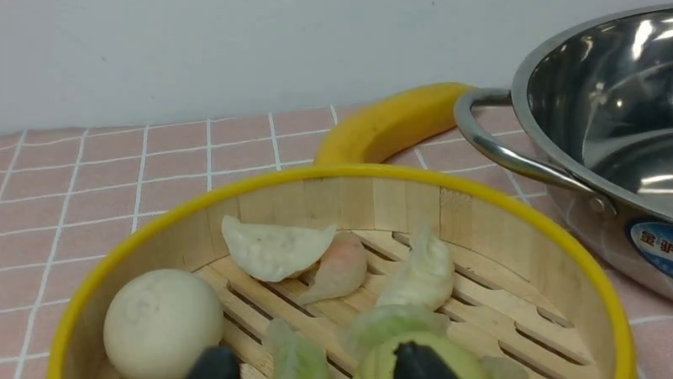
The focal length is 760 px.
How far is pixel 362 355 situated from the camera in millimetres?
320

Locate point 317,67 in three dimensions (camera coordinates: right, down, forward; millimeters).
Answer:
(-14, -90, 566)

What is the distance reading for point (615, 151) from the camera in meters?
0.467

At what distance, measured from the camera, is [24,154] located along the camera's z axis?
0.540 m

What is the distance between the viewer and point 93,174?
508 mm

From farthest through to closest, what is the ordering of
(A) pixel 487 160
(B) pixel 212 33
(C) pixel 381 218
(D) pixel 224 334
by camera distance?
(B) pixel 212 33, (A) pixel 487 160, (C) pixel 381 218, (D) pixel 224 334

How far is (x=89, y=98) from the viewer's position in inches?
22.11

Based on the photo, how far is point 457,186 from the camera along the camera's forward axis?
0.384 meters

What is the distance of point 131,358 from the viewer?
0.968ft

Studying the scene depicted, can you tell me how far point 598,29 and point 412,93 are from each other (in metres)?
0.120

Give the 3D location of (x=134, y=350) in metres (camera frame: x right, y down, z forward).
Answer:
(-0.080, 0.064, 0.295)

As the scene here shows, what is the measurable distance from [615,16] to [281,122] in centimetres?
23.2

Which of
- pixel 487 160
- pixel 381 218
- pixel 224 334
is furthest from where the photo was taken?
pixel 487 160

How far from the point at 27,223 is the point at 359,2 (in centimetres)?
27.0

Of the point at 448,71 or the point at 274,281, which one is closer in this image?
the point at 274,281

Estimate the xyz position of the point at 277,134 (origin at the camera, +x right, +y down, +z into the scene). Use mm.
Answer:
(-42, -40, 543)

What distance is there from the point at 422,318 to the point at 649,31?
263 mm

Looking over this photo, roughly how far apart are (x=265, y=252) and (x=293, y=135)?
0.181 metres

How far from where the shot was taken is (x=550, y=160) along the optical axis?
359 mm

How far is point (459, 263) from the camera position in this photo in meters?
0.382

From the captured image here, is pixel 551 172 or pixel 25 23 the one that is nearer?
pixel 551 172

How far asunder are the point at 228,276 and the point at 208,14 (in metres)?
0.232

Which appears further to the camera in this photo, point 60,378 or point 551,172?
point 551,172
